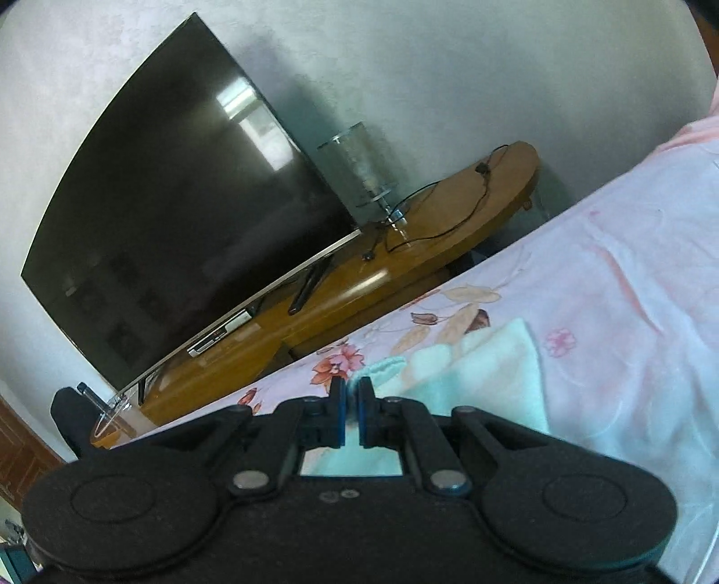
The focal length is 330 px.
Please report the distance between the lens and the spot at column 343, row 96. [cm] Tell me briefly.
82.4 cm, roughly.
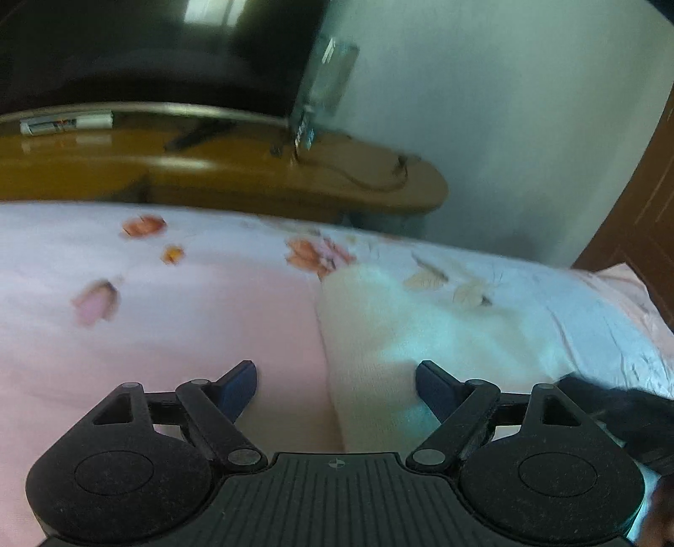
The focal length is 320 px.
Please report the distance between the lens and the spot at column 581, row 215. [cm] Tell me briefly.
126.0 cm, roughly.
